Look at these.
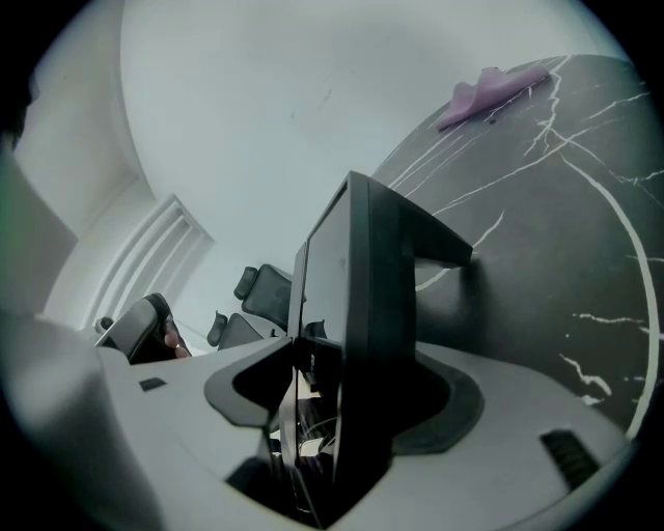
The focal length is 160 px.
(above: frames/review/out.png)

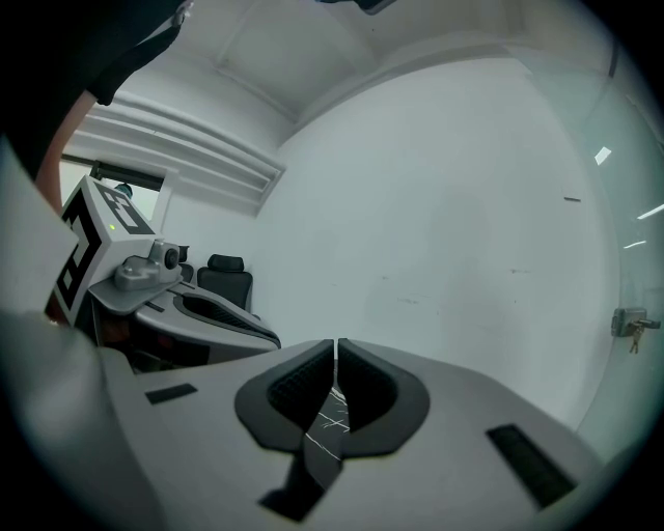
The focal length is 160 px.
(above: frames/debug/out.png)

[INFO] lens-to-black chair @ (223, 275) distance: 125.1 cm
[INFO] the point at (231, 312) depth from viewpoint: 12.6 cm
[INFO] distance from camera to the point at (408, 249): 58.4 cm
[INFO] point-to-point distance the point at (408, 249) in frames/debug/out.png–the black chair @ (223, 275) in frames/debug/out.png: 146.4 cm
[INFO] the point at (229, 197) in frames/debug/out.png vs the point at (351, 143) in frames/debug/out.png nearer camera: the point at (351, 143) in frames/debug/out.png
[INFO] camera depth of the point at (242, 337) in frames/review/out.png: 105.5 cm
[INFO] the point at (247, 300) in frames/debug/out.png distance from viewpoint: 136.5 cm
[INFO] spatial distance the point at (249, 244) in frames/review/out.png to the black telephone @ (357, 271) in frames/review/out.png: 141.1 cm
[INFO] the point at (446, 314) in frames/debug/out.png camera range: 46.3 cm
